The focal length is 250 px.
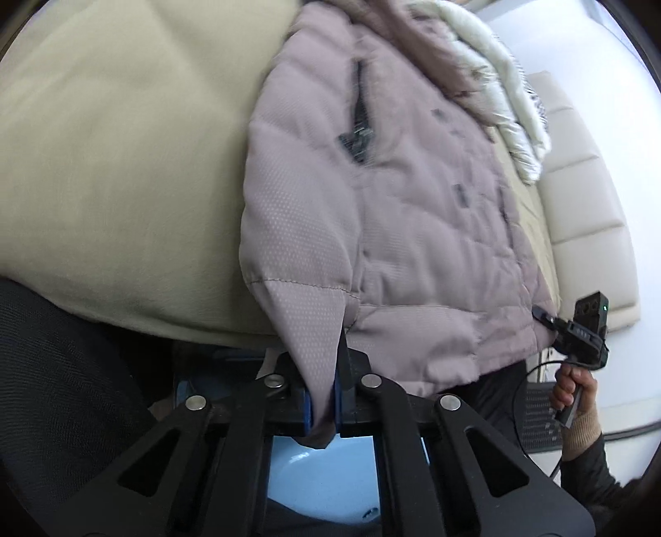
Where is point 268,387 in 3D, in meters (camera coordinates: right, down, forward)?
(-0.018, 0.038, 0.073)

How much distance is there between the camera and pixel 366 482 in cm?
17.3

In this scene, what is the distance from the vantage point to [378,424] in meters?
0.06

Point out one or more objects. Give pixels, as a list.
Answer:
- bed (116, 165)
- coat (404, 231)

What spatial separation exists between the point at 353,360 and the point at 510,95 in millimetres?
1156

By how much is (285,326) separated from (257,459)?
4.7 cm

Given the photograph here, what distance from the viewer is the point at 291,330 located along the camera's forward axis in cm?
8.5

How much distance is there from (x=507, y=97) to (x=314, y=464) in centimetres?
121.1

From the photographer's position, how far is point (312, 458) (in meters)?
0.16

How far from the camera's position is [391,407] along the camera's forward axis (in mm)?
63

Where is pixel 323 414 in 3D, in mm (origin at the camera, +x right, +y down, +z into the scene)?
(0, 52, 79)

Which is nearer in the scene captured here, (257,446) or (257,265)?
(257,446)

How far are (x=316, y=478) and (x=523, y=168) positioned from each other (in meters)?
1.16

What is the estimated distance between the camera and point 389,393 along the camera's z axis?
0.07m

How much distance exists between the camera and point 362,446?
18.3cm

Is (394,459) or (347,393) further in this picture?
(347,393)

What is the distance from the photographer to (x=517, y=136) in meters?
0.69

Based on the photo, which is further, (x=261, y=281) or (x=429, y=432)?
(x=261, y=281)
